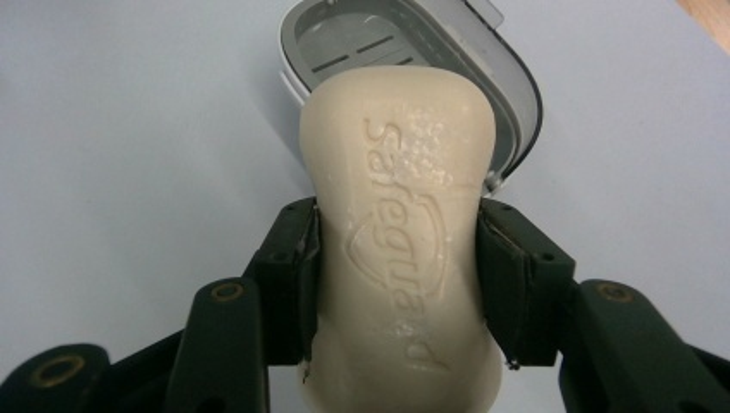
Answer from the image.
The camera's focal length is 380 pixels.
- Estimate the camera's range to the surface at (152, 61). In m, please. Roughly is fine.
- The surface at (152, 61) sits about 0.22 m away.
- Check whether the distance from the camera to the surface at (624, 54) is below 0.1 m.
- no
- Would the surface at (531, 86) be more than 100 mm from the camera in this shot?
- yes
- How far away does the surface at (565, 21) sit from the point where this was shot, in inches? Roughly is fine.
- I'd estimate 9 in.
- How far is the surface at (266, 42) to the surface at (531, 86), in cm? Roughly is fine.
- Best guess: 15 cm.
